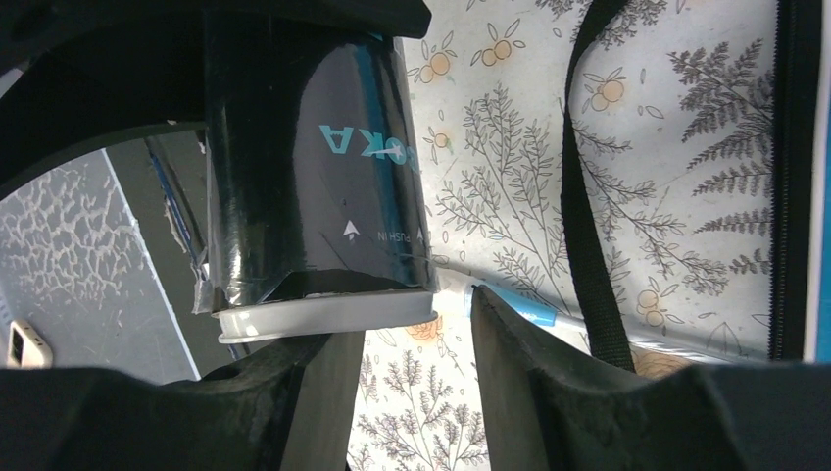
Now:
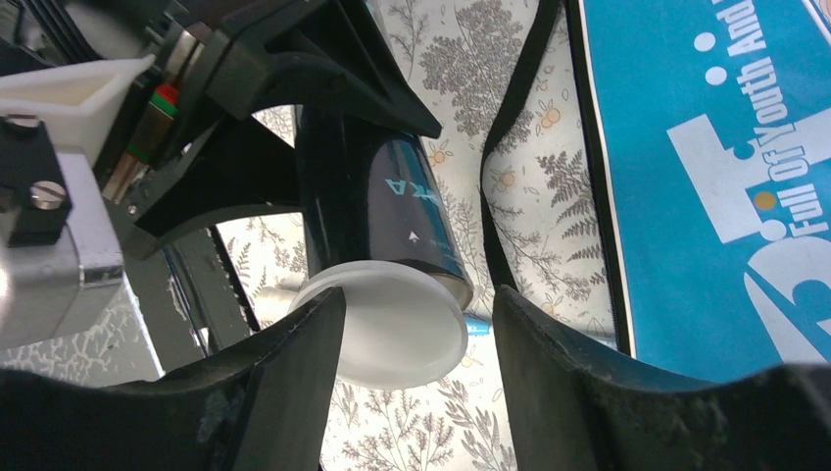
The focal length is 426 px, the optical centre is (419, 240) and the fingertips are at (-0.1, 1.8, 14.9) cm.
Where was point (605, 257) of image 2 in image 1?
[774, 231]
